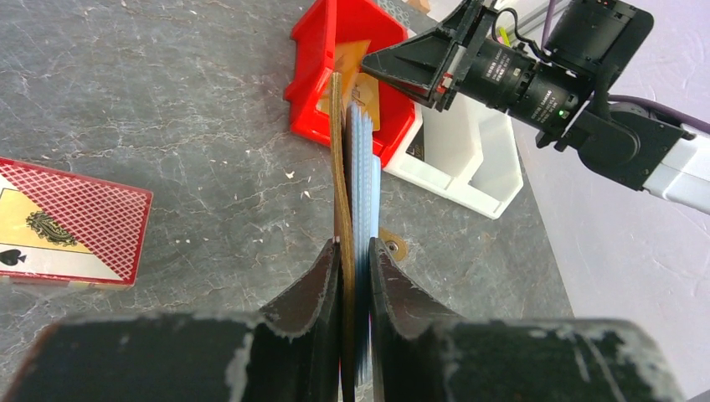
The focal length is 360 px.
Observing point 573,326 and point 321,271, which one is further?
point 321,271

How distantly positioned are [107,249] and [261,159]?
0.152 metres

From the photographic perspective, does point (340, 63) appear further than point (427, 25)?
No

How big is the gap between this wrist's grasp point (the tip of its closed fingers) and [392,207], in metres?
0.296

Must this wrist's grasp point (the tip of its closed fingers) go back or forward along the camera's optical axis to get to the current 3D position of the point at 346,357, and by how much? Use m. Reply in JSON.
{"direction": "back", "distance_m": 0.043}

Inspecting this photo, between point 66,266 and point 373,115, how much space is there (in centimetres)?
31.4

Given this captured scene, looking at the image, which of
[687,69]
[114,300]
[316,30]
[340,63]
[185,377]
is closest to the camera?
[185,377]

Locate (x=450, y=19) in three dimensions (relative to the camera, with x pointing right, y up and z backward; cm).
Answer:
(8.4, 17.2, -34.0)

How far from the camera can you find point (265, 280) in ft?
1.000

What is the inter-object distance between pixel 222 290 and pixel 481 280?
37.5cm

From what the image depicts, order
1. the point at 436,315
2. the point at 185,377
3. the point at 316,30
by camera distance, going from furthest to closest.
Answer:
the point at 316,30 > the point at 436,315 > the point at 185,377

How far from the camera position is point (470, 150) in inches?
18.25

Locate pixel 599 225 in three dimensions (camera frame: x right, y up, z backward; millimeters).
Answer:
(475, -47, -716)

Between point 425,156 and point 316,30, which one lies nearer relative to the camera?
point 316,30

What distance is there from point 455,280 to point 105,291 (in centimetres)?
38.6

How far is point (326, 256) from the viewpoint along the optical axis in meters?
0.119

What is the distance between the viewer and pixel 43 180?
0.210 metres

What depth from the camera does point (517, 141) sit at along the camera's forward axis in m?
0.832

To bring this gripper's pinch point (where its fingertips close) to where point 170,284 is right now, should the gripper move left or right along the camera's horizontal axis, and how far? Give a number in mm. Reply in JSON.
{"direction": "left", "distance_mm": 134}

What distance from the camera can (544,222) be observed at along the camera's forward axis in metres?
0.780

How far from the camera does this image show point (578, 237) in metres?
0.741

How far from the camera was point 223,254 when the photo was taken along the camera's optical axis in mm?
288

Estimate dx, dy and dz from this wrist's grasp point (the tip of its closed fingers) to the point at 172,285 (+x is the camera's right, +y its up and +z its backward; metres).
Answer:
(-0.132, -0.041, -0.108)

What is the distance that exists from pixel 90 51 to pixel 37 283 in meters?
0.172

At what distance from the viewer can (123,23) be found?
0.959 feet

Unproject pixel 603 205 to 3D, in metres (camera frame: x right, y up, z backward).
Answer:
(0.479, -0.007, -0.710)

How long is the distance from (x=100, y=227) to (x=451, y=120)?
42.4 centimetres
